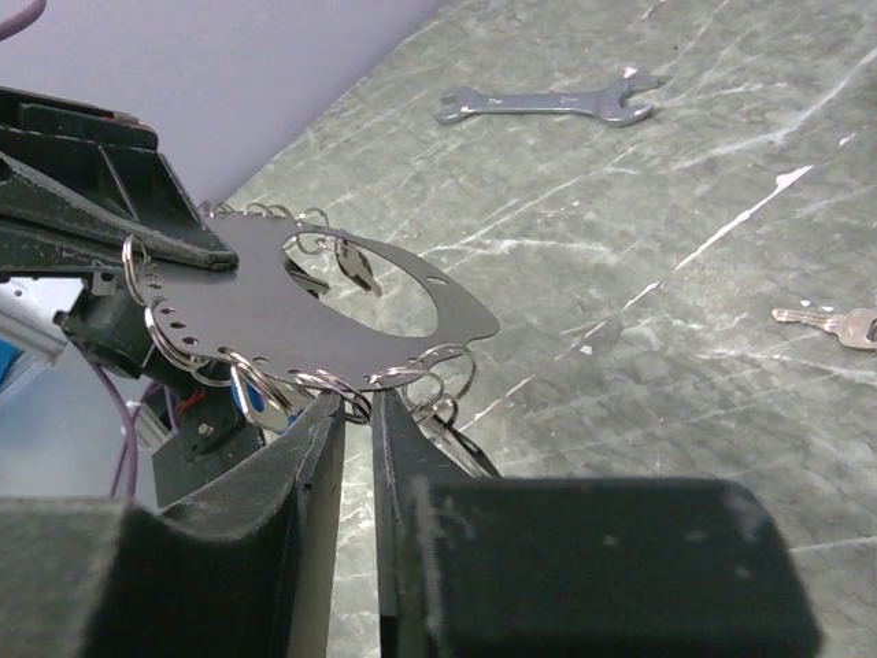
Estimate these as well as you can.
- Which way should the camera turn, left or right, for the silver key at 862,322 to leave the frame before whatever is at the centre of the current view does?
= left
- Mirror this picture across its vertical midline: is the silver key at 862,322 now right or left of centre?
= left
